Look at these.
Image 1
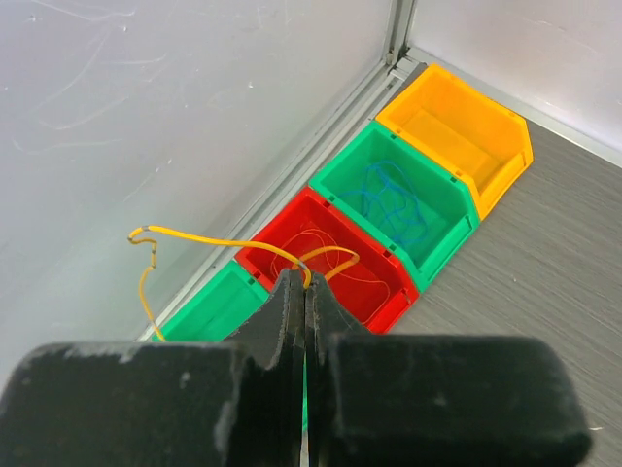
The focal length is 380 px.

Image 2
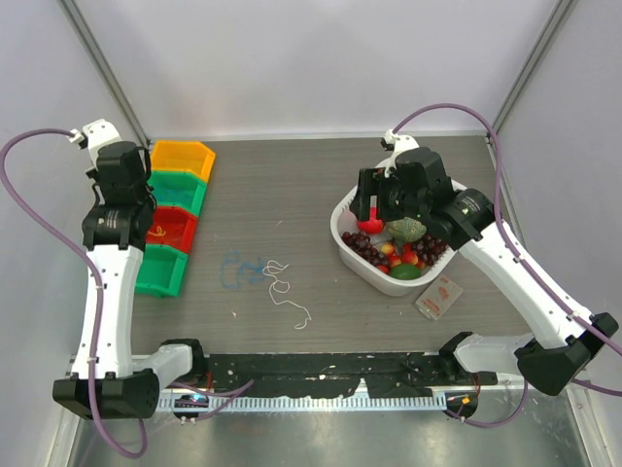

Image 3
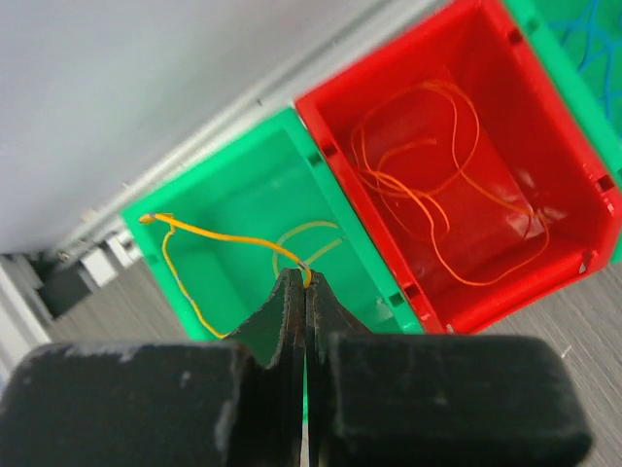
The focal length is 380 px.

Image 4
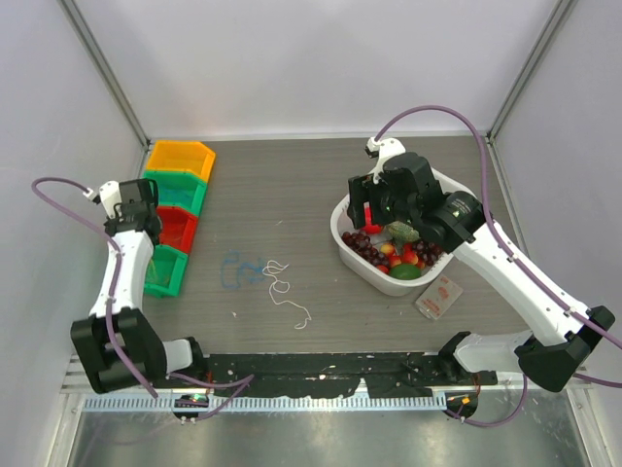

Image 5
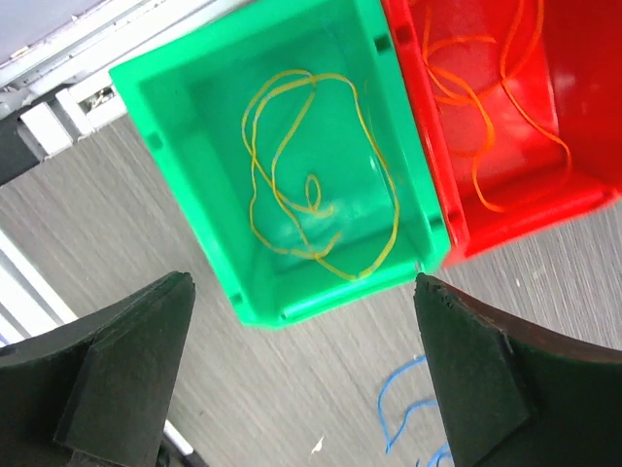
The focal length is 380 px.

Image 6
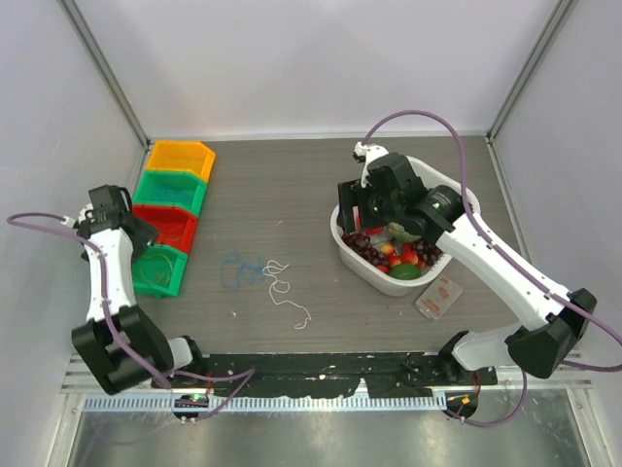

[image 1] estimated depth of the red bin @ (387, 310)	0.430 meters.
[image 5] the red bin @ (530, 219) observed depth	0.232 meters.
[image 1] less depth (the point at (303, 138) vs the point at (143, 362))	The point at (143, 362).
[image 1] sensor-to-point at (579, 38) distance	0.464 meters.
